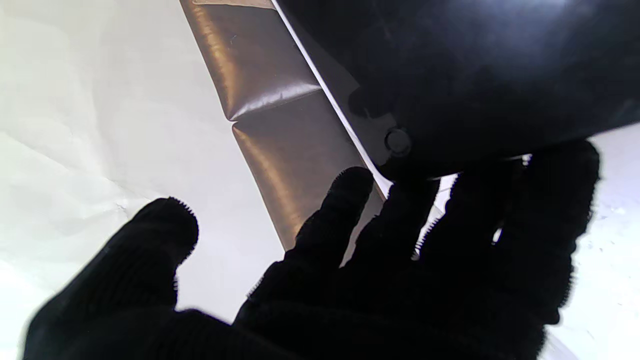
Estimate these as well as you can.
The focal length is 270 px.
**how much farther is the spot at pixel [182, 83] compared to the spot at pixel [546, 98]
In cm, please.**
Around 41.0 cm.

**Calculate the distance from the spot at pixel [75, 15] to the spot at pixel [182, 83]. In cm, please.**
Around 22.6 cm.

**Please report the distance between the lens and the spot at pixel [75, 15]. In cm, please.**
Around 47.0 cm.

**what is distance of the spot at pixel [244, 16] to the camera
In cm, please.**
Around 54.1 cm.

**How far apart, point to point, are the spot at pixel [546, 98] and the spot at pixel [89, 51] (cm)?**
Around 62.4 cm.

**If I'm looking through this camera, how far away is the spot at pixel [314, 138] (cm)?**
Around 48.0 cm.

